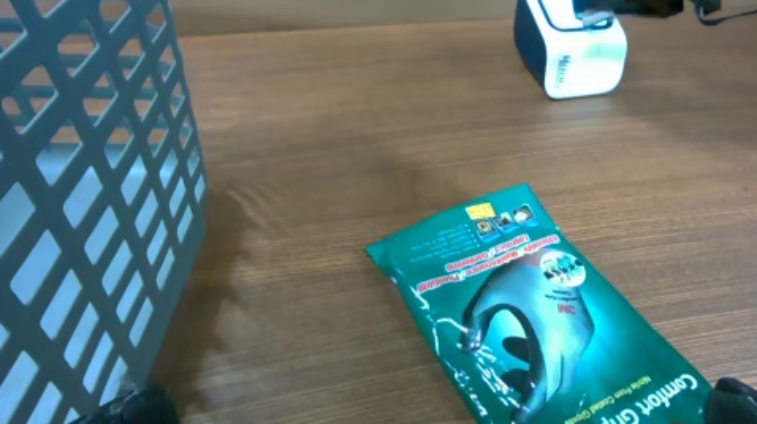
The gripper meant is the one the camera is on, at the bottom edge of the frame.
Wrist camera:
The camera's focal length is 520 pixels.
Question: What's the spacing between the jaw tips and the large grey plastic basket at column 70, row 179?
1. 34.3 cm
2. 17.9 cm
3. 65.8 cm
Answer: 2

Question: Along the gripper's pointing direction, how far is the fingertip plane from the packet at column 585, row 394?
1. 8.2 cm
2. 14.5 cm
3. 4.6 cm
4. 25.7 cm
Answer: 2

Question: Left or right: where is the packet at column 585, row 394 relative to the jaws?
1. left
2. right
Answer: 2

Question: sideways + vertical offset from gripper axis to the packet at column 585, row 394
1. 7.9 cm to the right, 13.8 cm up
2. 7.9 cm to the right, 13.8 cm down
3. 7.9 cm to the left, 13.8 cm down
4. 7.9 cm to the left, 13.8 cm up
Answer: 2

